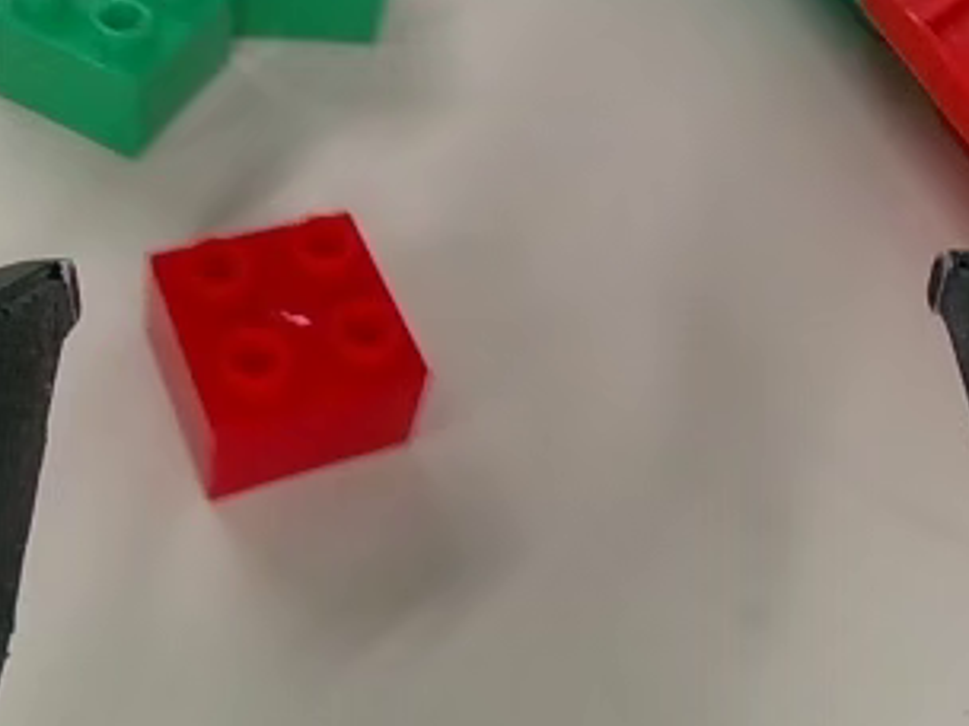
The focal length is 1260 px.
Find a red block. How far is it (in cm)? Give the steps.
Location: (285, 351)
Edge pixels: (252, 231), (322, 466)
Apparent span = sqrt((322 - 252)^2 + (466 - 231)^2) = 245 px
True span: about 3.5 cm
Depth = focal length * true span / apparent span = 1260 * 3.5 / 245 = 18.0 cm
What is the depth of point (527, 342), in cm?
20.5
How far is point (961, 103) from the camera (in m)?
0.228
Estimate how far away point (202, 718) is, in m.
0.157
